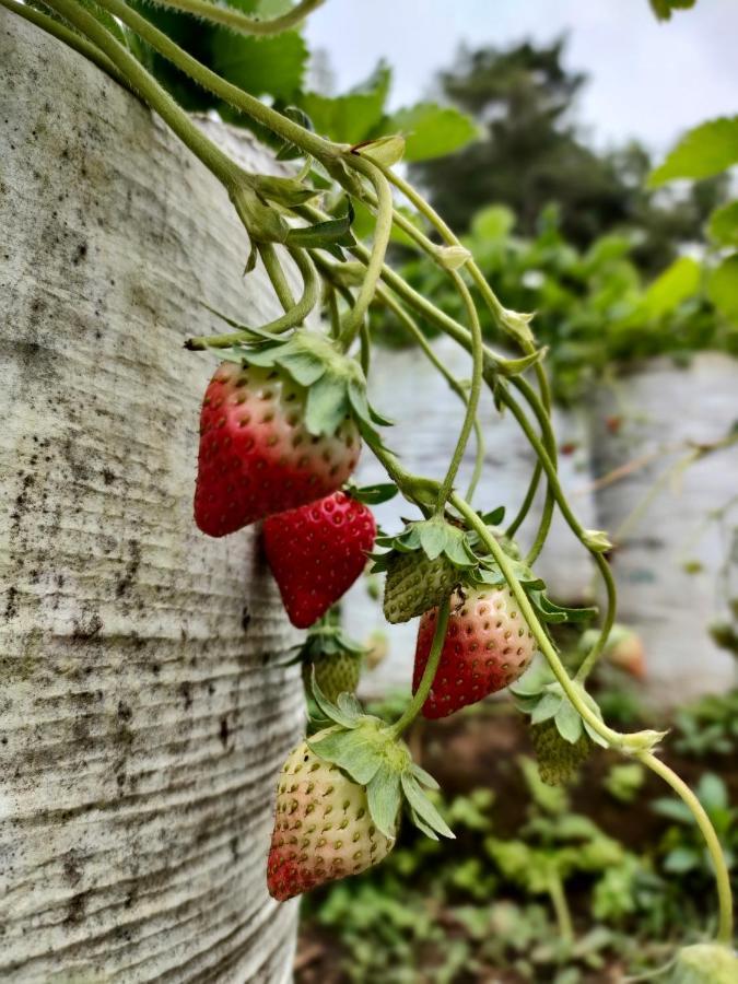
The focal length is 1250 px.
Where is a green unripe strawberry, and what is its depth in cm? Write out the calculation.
Position in the image: (319, 828)
Endpoints: (313, 887), (328, 729)
Apparent span = √((328 − 313)² + (887 − 729)²) = 159 px
Physical span ≈ 3.2 cm
Distance from the camera = focal length × physical span ÷ apparent span = 1250 × 3.2 ÷ 159 = 25.2 cm
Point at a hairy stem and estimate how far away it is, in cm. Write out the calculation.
Position in the image: (471, 395)
Endpoints: (441, 513), (460, 277)
Apparent span = √((460 − 441)² + (513 − 277)²) = 237 px
Physical span ≈ 4.9 cm
Distance from the camera = focal length × physical span ÷ apparent span = 1250 × 4.9 ÷ 237 = 25.8 cm
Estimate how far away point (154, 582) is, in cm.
25.6
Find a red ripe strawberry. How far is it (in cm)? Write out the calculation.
Position in the image: (262, 449)
Endpoints: (214, 535), (300, 386)
Apparent span = √((300 − 214)² + (535 − 386)²) = 172 px
Physical span ≈ 3.1 cm
Distance from the camera = focal length × physical span ÷ apparent span = 1250 × 3.1 ÷ 172 = 22.5 cm
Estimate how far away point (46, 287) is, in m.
0.237
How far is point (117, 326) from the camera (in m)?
0.250
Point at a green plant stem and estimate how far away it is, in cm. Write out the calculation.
Position in the image: (572, 525)
Endpoints: (504, 389), (605, 645)
Apparent span = √((605 − 504)² + (645 − 389)²) = 275 px
Physical span ≈ 6.4 cm
Distance from the camera = focal length × physical span ÷ apparent span = 1250 × 6.4 ÷ 275 = 29.1 cm
